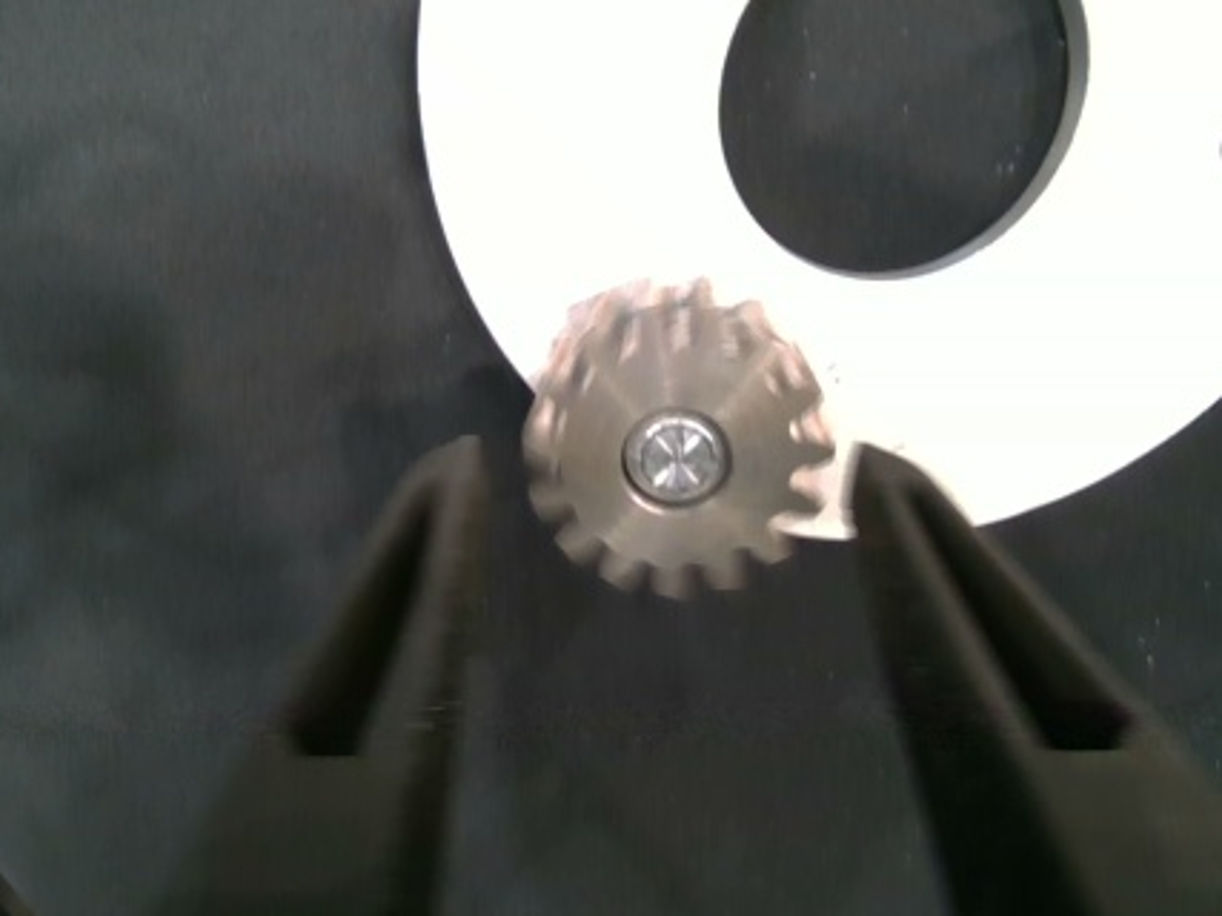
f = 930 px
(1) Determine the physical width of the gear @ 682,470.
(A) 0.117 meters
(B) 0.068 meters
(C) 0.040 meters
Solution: (C) 0.040 meters
